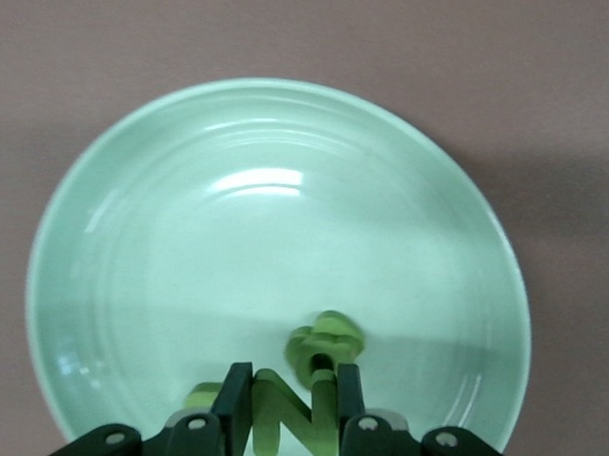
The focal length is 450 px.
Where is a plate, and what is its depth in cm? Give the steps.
Location: (243, 207)
Edge pixels: (31, 255), (517, 267)
Apparent span = √((517 − 31)² + (267 − 255)²) = 486 px
Actual span ≈ 18.6 cm
Distance from the camera = focal length × actual span ÷ apparent span = 450 × 18.6 ÷ 486 = 17.2 cm
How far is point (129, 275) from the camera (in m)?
0.198
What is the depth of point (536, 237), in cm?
17.7
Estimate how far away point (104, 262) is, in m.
0.194
